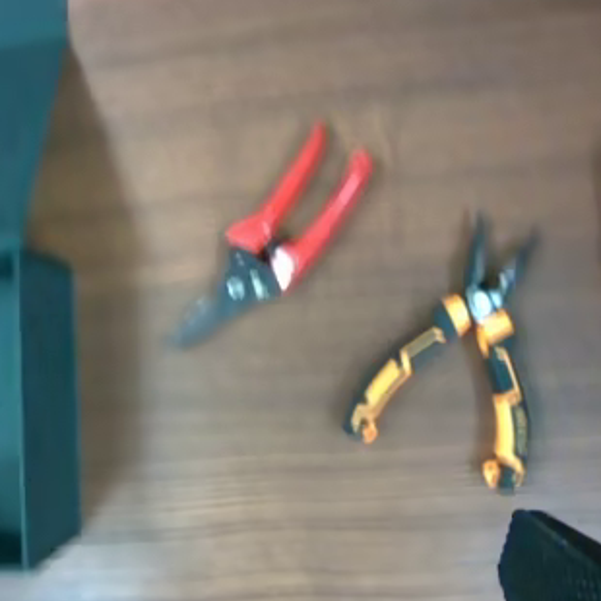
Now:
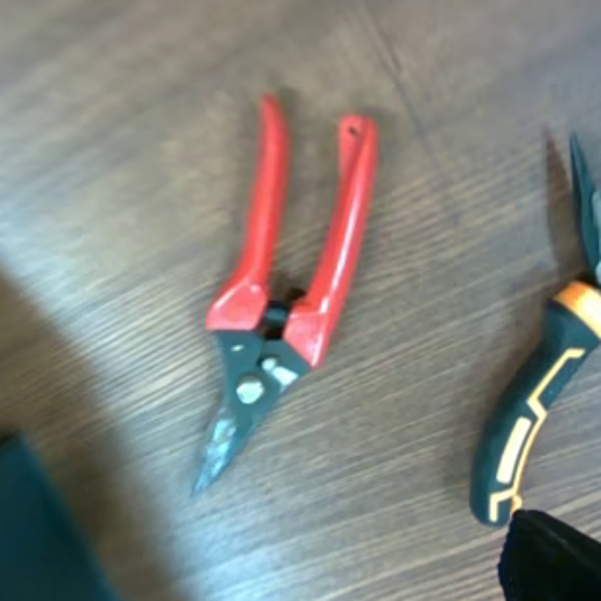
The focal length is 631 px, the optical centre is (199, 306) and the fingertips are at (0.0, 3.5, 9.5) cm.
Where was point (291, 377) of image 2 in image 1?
[263, 291]
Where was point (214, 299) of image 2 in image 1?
[236, 222]
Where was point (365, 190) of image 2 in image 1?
[353, 194]
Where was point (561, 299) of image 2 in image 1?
[443, 301]
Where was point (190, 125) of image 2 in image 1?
[268, 124]
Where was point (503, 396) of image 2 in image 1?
[387, 352]
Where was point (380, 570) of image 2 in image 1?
[265, 455]
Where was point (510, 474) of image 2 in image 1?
[376, 401]
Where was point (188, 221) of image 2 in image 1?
[241, 178]
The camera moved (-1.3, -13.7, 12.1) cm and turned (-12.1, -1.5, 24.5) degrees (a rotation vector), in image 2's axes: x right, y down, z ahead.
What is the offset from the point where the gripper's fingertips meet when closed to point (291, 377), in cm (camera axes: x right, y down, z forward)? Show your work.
In image 1: (263, 291)
Lens distortion: small
With the camera's turn undone = (263, 291) rotated by (12.1, 1.5, -24.5) degrees = (240, 129)
Parallax in y = 129 - 377 = -248 px
Pixels from centre = 129 - 306 = -177 px
Depth = (focal length × move down - pixels from centre × move ahead) / parallax = (631 × (-13.7) - (-177) × 12.1) / (-248) = (-8644.7 - (-2141.7)) / (-248) = -6503 / (-248) = 26.2 cm
Right of the camera = (x - centre x) × depth / focal length = (291 - 199) × 26.2 / 631 = 3.8 cm
Down from the camera = (y - centre y) × depth / focal length = (377 - 306) × 26.2 / 631 = 2.9 cm
From the fingertips = (right, down, depth) - fingertips = (3.8, 2.9, 26.2) - (0.0, 3.5, 9.5) = (3.8, -0.6, 16.7) cm
Between the fingers? no
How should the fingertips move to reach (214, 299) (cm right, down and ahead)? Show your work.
In image 1: (236, 222)
Lens distortion: small
With the camera's turn undone = (236, 222) rotated by (12.1, 1.5, -24.5) degrees = (185, 72)
Parallax in y = 72 - 299 = -227 px
Pixels from centre = 72 - 306 = -234 px
Depth = (focal length × move down - pixels from centre × move ahead) / parallax = (631 × (-13.7) - (-234) × 12.1) / (-227) = (-8644.7 - (-2831.4)) / (-227) = -5813.3 / (-227) = 25.6 cm
Right of the camera = (x - centre x) × depth / focal length = (214 - 199) × 25.6 / 631 = 0.6 cm
Down from the camera = (y - centre y) × depth / focal length = (299 - 306) × 25.6 / 631 = -0.3 cm
From the fingertips = (right, down, depth) - fingertips = (0.6, -0.3, 25.6) - (0.0, 3.5, 9.5) = (0.6, -3.8, 16.1) cm
Between the fingers? no
